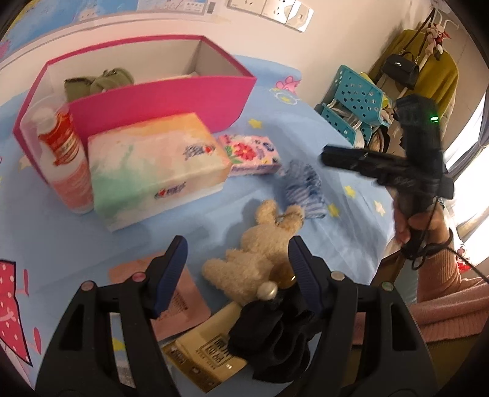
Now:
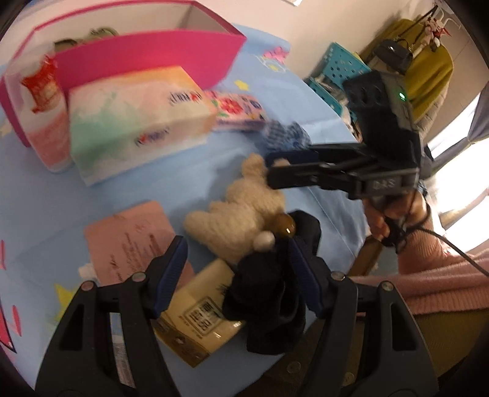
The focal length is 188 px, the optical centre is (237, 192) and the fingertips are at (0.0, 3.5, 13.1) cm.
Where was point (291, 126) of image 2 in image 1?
[305, 168]
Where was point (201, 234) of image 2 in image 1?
[218, 281]
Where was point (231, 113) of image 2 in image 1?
[245, 159]
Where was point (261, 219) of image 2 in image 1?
[271, 266]
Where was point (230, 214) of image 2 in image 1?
[243, 265]
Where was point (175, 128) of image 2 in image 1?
[191, 181]
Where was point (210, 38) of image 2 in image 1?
[221, 83]
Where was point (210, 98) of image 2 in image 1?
[224, 144]
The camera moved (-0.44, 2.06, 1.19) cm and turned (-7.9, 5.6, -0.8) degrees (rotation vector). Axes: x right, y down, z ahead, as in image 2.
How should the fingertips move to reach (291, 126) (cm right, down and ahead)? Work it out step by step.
In image 1: (305, 168)
Lens distortion: too large to triangulate
Estimated depth ≈ 21.6 cm
Right of the camera ≈ 6.8 cm
Down from the camera ≈ -8.1 cm
Offset = (right, down, depth) - fingertips = (6.8, -8.1, 21.6) - (0.0, 3.5, 13.1) = (6.8, -11.6, 8.5) cm
Would the fingertips close on that exact spot? no
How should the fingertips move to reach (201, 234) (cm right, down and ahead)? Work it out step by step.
In image 1: (218, 281)
Lens distortion: too large to triangulate
Estimated depth ≈ 13.0 cm
Right of the camera = (x - centre x) * depth / focal length = (201 - 237) * 13.0 / 188 = -2.5 cm
Down from the camera = (y - centre y) * depth / focal length = (234 - 192) * 13.0 / 188 = 2.9 cm
Offset = (right, down, depth) - fingertips = (-2.5, 2.9, 13.0) - (0.0, 3.5, 13.1) = (-2.5, -0.6, -0.1) cm
Would the fingertips close on that exact spot? maybe
